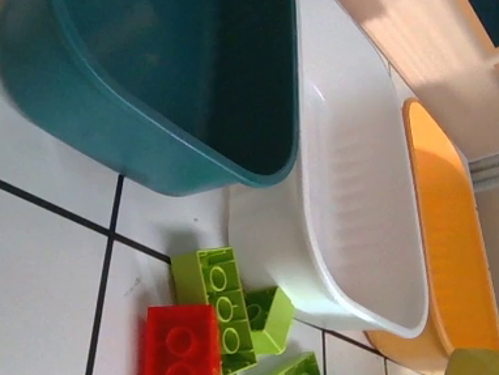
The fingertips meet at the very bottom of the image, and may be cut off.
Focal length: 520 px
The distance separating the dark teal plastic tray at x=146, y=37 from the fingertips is 0.255 metres.
